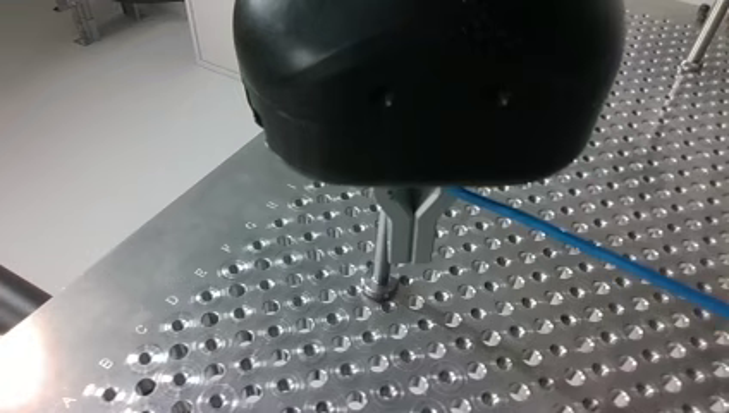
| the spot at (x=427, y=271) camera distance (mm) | 282 |
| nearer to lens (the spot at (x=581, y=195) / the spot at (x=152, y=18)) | spot at (x=581, y=195) |
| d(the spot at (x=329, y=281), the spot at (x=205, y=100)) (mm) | 1492 |
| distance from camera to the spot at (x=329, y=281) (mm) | 271 |
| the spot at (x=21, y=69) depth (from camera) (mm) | 1671 |
